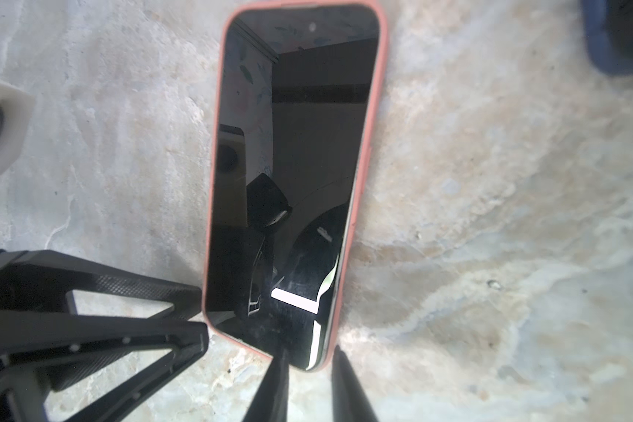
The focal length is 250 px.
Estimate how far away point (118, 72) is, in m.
0.146
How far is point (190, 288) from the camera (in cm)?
14.4
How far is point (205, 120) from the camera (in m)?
0.132
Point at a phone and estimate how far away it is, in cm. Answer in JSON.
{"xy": [302, 60], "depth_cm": 10.8}
